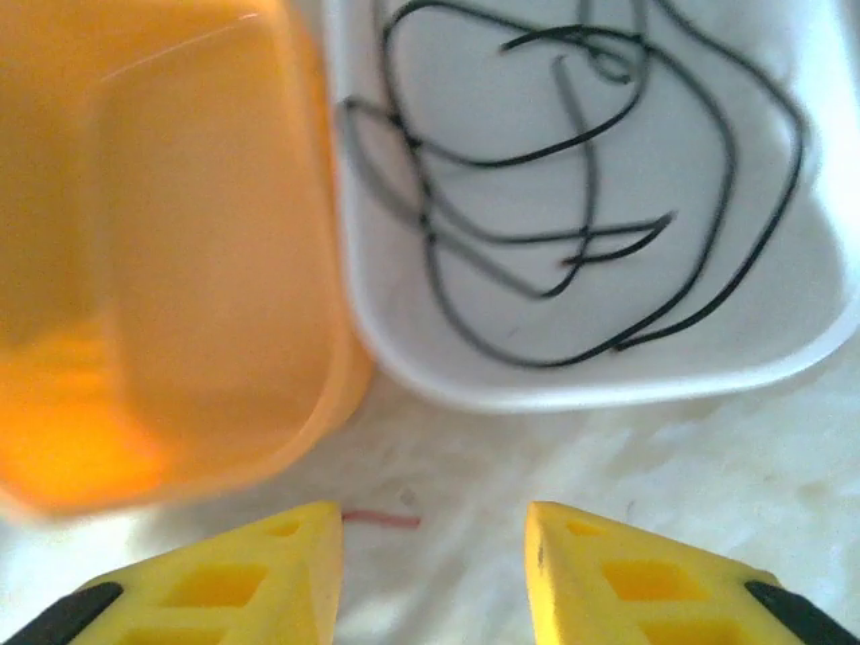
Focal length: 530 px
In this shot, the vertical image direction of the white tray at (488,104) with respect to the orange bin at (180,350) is up.
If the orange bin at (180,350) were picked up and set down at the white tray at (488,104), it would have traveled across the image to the right.
